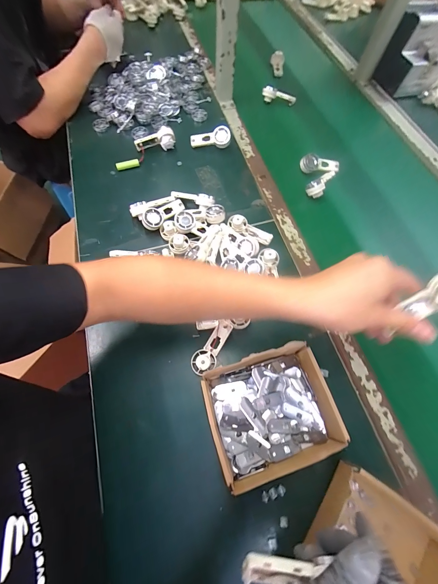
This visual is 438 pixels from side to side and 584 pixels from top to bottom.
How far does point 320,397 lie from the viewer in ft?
1.153

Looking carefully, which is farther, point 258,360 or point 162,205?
point 162,205

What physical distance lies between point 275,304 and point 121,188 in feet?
1.517

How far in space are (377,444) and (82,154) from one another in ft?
2.642

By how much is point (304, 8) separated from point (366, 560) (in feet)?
5.030

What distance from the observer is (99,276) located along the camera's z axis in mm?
269

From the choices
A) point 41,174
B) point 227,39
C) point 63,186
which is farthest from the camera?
point 63,186

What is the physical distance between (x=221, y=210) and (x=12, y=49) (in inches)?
20.53

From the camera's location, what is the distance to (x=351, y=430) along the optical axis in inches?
14.83

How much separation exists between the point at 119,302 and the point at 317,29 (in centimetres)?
117.4

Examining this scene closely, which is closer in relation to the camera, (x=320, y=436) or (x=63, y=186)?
(x=320, y=436)

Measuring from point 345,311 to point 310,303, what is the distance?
0.120 ft

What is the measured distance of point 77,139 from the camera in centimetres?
58.0

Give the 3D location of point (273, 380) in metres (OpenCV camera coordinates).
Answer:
(0.085, 0.139, 0.375)

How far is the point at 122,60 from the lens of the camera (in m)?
0.665

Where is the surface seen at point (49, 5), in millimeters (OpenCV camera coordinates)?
(-474, -798, 669)

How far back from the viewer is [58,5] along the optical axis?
0.674 m

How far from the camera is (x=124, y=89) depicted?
608mm

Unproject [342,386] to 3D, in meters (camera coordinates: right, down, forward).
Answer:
(0.203, 0.156, 0.396)

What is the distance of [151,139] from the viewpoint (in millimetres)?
554

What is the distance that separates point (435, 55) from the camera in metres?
0.619

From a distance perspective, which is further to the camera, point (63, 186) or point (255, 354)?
point (63, 186)

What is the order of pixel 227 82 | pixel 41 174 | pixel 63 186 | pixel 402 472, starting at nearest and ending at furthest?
pixel 402 472 < pixel 227 82 < pixel 41 174 < pixel 63 186
